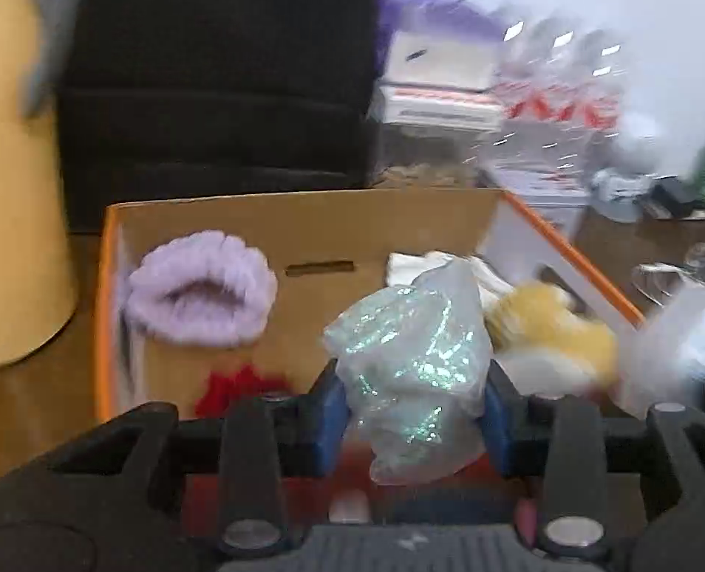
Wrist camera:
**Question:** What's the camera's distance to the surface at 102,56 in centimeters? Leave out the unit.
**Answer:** 36.0

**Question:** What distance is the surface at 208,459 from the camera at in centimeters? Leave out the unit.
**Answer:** 9.5

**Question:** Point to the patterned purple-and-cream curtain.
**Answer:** no patterned purple-and-cream curtain in view

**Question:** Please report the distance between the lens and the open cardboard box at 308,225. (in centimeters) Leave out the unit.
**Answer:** 41.5

